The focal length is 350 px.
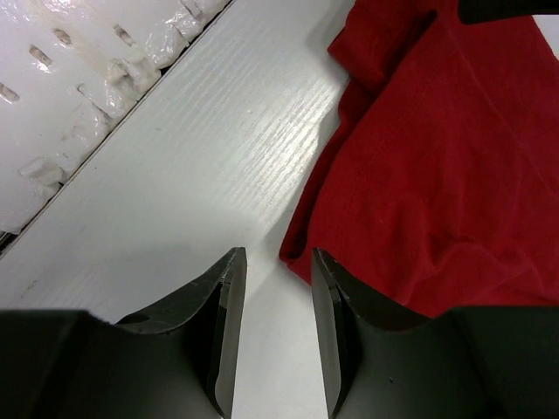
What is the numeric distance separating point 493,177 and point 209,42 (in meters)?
0.195

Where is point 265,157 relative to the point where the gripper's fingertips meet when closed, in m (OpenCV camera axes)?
(-0.005, -0.044, 0.013)

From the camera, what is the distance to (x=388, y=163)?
0.183 metres

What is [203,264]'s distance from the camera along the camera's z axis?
160 mm

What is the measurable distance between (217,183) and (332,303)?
0.086 metres

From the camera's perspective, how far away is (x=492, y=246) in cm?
23.4

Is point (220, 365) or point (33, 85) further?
point (33, 85)

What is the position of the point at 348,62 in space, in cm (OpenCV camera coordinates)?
(3.5, -7.1, 16.6)

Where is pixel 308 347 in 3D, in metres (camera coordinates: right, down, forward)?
(0.018, 0.079, 0.194)

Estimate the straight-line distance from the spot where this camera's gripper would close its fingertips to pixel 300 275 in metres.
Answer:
0.034

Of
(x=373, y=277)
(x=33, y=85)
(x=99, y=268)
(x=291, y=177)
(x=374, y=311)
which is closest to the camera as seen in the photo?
(x=374, y=311)

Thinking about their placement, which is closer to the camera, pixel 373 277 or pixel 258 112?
pixel 258 112

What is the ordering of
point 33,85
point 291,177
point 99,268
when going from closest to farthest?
point 33,85 < point 99,268 < point 291,177

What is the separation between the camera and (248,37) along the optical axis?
14.8cm

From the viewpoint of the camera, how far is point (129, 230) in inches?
5.68

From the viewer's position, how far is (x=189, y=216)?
0.502ft

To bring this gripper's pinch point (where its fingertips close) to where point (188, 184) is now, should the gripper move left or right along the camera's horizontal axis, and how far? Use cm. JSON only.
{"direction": "left", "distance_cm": 3.8}

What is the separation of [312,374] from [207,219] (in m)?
0.114

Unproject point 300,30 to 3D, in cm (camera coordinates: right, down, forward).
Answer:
(1.1, -8.2, 15.7)

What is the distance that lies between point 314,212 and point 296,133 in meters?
0.040

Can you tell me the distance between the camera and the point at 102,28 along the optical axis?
0.125 meters

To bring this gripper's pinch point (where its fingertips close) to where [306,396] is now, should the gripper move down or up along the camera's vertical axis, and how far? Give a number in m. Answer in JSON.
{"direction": "down", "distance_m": 0.090}

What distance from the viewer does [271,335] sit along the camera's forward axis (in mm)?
182

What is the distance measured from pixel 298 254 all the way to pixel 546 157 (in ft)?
0.645

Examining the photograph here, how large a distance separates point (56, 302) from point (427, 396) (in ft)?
0.480

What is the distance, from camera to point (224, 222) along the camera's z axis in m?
0.160

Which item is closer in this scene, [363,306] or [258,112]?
[363,306]
